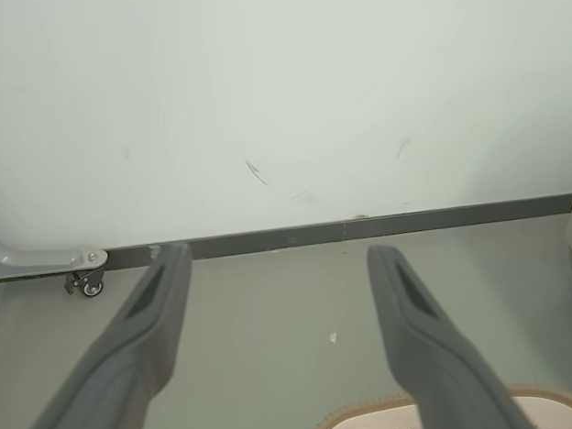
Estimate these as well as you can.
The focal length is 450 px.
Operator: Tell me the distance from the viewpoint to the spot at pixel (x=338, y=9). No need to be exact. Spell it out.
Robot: Six hundred twenty-seven millimetres
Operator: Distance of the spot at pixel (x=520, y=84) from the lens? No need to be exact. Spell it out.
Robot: Seven hundred twenty-one millimetres
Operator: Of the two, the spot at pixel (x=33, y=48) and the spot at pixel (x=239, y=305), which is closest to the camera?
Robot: The spot at pixel (x=33, y=48)
